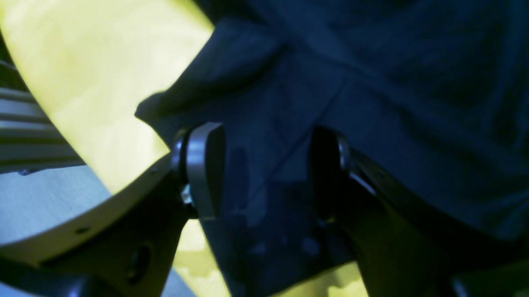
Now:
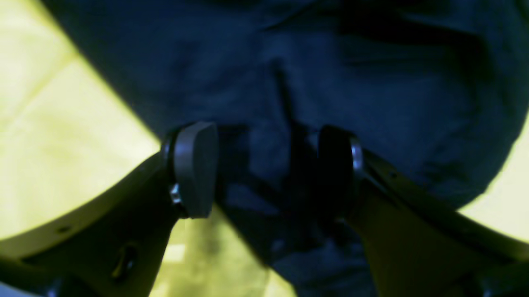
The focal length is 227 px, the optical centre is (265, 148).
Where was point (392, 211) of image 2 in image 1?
on the gripper
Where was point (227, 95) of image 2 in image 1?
[329, 62]
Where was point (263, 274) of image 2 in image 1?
hidden
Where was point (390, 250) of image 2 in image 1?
on the gripper
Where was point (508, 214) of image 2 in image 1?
out of view
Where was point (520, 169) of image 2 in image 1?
out of view
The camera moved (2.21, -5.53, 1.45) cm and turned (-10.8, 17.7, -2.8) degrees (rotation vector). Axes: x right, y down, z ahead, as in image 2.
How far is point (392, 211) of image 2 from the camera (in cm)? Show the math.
In image 1: it moves with the camera, so can't triangulate
Depth: about 6.7 cm
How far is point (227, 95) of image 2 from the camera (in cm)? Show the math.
In image 1: (329, 62)
Lens distortion: small
With the camera's turn undone = (329, 62) rotated by (10.8, -17.7, 2.8) degrees = (265, 15)
Disparity in y = 15 - 95 = -80 px
Pixels from centre = 15 - 148 = -133 px
Depth = (focal length * move down - pixels from centre * move ahead) / disparity = (227 * (-5.53) - (-133) * 1.45) / (-80) = (-1255.31 - (-192.85)) / (-80) = -1062.46 / (-80) = 13.3 cm
